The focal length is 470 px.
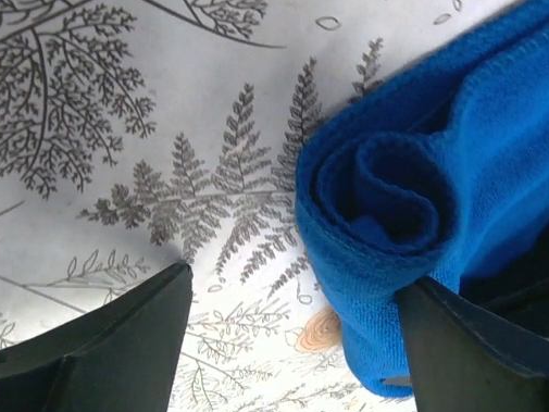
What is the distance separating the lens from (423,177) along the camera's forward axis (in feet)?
0.446

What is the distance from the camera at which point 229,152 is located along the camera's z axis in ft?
0.420

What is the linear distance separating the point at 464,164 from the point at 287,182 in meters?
0.056

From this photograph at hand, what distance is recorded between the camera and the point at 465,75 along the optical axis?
135 millimetres

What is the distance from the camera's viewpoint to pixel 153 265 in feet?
0.474

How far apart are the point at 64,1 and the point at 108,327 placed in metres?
0.062

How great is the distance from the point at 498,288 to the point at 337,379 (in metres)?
0.110

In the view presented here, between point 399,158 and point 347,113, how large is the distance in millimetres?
20

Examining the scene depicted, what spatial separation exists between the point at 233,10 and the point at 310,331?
152 mm

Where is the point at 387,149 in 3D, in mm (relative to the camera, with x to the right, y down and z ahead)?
(33, -16, 133)

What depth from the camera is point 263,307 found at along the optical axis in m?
0.185

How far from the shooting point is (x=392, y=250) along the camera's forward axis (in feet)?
0.434

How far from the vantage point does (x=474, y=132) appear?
14.3 cm

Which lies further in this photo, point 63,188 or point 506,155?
point 506,155

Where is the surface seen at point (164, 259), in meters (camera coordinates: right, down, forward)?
(-0.033, 0.016, 0.145)

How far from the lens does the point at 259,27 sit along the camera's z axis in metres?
0.108

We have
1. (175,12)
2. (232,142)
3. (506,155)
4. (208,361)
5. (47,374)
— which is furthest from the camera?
(208,361)

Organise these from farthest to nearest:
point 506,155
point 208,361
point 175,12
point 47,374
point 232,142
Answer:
point 208,361 → point 506,155 → point 232,142 → point 175,12 → point 47,374

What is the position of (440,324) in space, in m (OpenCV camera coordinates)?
(0.036, 0.026, 0.099)

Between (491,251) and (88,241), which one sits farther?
(491,251)

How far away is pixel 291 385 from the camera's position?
0.246 metres

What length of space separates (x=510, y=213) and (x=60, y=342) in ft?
0.543
